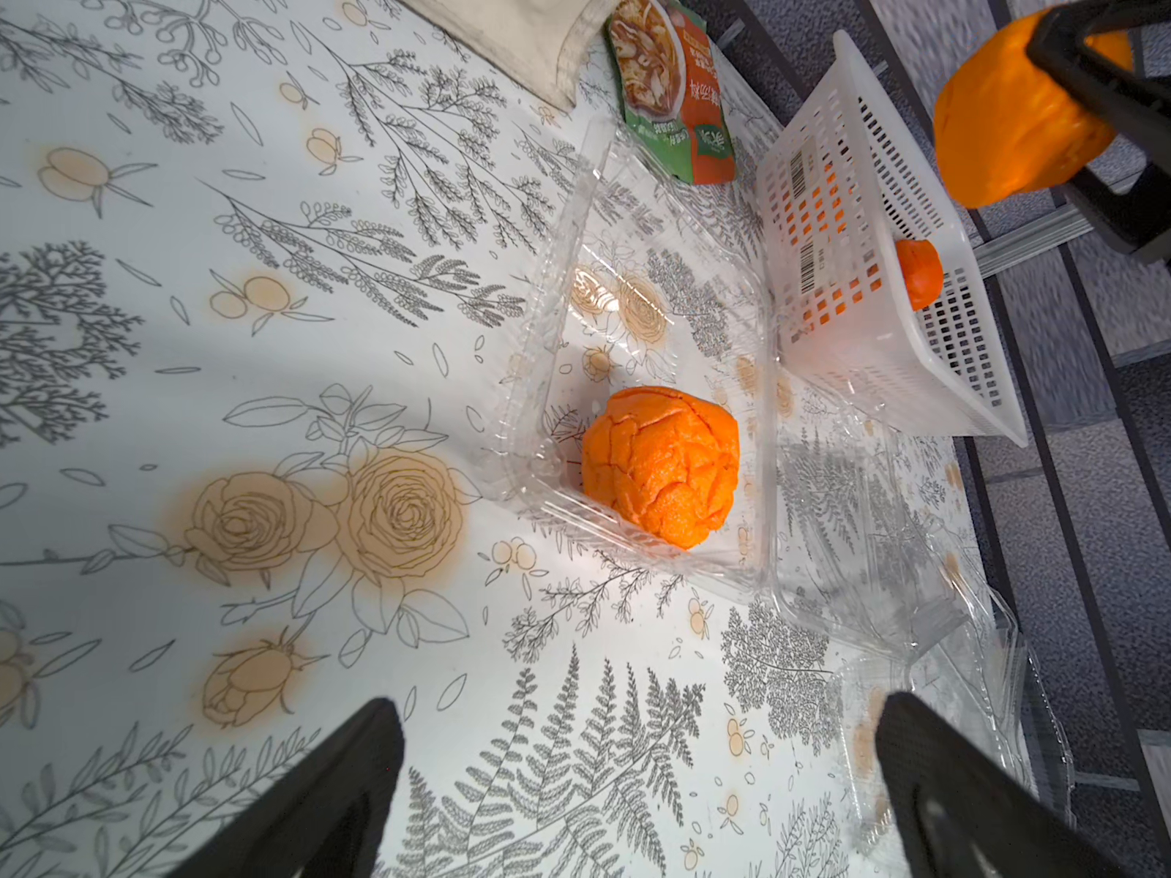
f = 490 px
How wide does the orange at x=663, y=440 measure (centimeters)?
6.4

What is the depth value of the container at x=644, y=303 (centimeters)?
29.0

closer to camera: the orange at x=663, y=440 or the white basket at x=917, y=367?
orange

